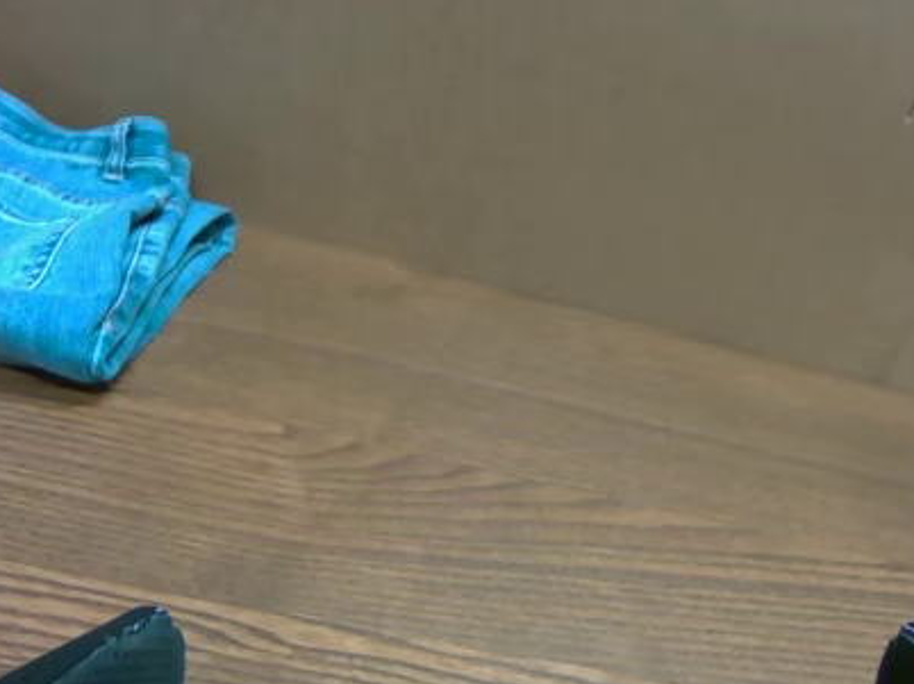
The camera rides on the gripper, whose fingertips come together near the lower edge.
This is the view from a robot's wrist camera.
Along the approach axis only, how far from the fingertips to the bright blue cloth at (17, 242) in mm? Number only. 311
Which way, and how far, should the hand shift sideways to be centered on the bright blue cloth in mm? Number only. Positive means right. -276
